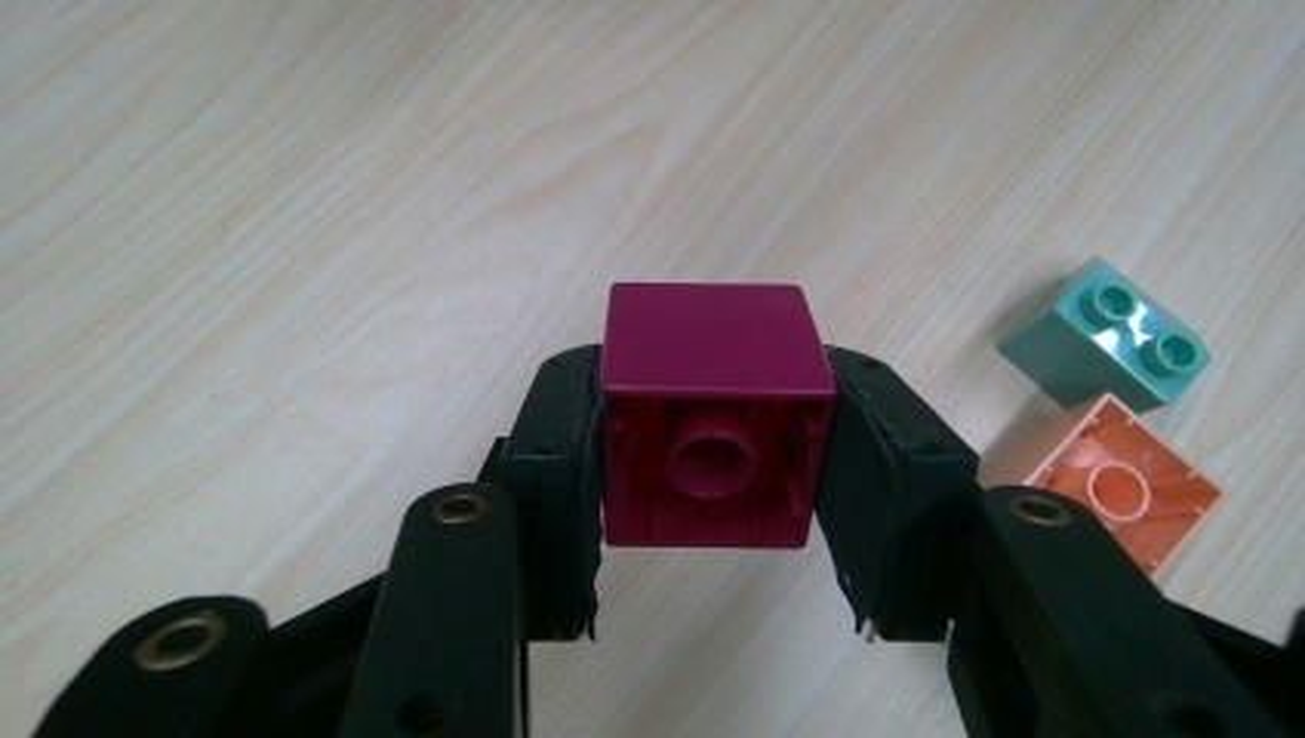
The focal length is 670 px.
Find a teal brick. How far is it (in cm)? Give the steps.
Pixel: (1106, 345)
Edge pixels: (1052, 303), (1166, 402)
Apparent size = sqrt((1166 - 1052)^2 + (402 - 303)^2) = 151 px
Real size ≈ 3.1 cm
Distance = focal length * real size / apparent size = 670 * 3.1 / 151 = 13.8 cm
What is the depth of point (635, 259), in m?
0.191
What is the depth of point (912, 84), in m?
0.205
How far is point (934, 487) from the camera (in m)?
0.075
